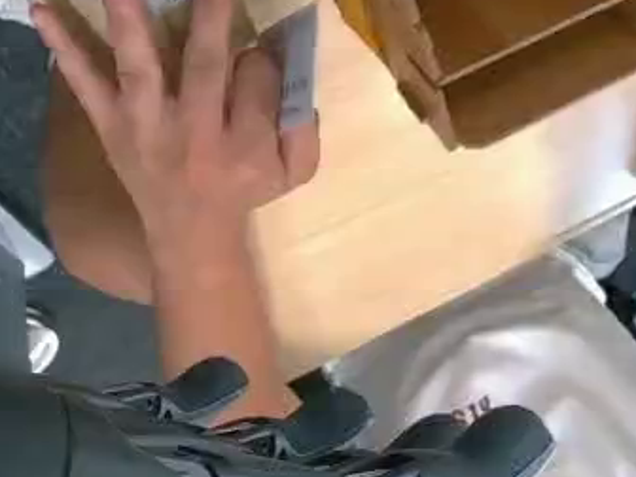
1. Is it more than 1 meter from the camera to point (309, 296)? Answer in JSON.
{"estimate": false}
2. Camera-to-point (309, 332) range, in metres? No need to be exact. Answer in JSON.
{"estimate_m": 0.71}
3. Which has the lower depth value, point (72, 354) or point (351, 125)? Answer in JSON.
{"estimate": "point (351, 125)"}
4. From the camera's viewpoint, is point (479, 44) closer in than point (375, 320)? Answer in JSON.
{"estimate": true}
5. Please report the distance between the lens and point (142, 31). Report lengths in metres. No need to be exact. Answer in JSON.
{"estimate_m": 0.33}
